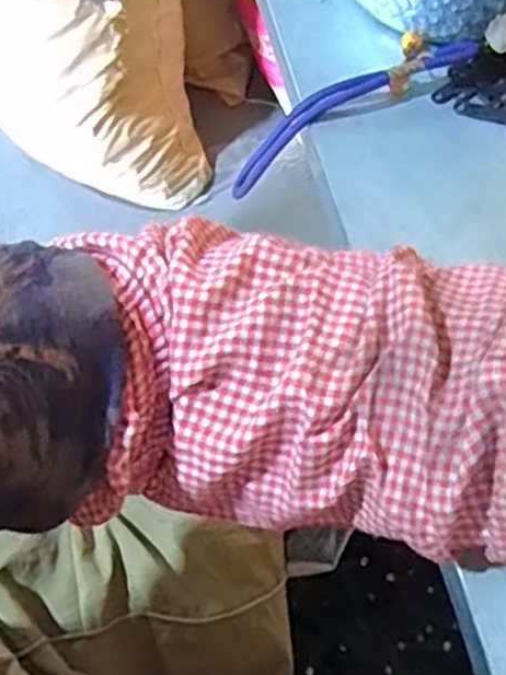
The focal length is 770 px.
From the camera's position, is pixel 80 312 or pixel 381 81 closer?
pixel 80 312

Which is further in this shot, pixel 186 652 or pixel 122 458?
pixel 186 652

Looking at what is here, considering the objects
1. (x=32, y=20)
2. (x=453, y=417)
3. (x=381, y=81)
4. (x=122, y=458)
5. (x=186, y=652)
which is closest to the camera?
(x=453, y=417)

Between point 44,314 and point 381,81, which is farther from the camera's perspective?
point 381,81

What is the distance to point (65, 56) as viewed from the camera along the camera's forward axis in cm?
120.4

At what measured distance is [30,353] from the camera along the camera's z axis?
9.73 inches

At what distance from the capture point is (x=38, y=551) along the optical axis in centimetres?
47.6

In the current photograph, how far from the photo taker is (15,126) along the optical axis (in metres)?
1.494

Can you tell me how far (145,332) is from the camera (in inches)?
11.19

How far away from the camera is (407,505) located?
10.41 inches

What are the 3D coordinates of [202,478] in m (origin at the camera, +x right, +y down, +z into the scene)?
(-0.018, 0.053, 0.289)

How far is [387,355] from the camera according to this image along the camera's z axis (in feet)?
0.871

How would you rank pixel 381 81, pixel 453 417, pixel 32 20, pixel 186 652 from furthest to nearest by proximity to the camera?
1. pixel 32 20
2. pixel 186 652
3. pixel 381 81
4. pixel 453 417

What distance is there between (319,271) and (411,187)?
0.127 m

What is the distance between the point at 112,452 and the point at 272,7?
303 mm

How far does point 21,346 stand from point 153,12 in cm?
110.5

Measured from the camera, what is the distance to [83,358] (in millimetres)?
259

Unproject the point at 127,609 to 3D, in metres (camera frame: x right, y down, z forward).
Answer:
(-0.077, 0.169, 0.487)

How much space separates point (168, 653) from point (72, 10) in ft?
3.171

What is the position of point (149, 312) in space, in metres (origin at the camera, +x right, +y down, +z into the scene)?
(-0.037, -0.009, 0.286)

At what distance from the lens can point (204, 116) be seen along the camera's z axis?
5.235 feet

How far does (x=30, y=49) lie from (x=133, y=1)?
0.187m

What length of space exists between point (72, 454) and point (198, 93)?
4.769 feet
